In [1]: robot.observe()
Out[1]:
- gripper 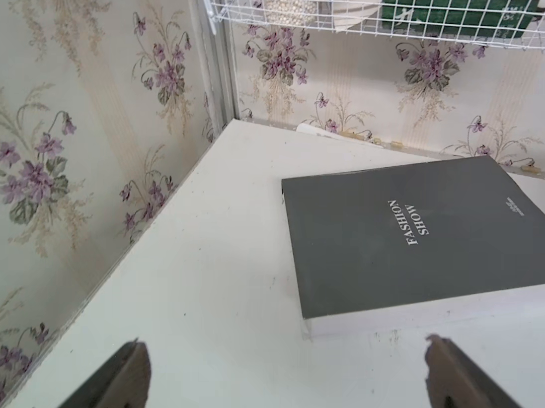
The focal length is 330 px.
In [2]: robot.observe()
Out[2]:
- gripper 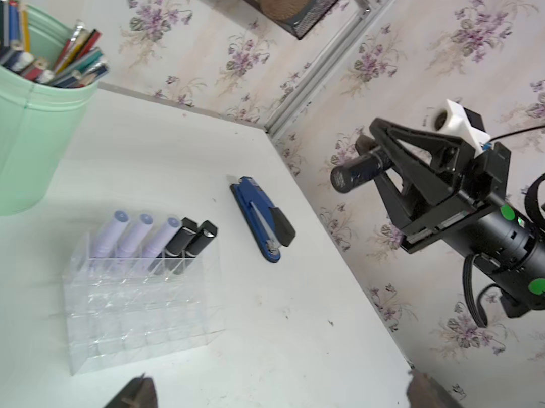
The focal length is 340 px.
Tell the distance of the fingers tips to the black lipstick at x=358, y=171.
205 millimeters
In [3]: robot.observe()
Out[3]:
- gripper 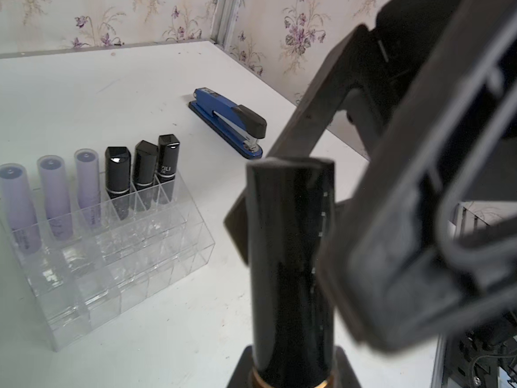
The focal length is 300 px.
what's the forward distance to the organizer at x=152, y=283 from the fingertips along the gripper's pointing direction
166 millimeters
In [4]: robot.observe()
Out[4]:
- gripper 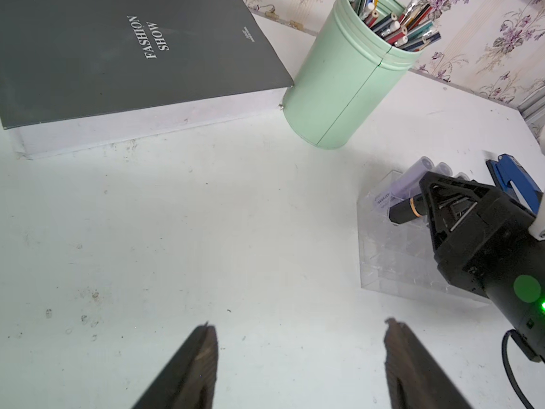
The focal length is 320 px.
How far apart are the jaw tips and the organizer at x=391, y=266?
291 millimeters
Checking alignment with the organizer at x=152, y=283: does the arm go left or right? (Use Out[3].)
left
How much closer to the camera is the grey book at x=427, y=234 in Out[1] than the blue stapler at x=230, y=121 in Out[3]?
154 millimeters
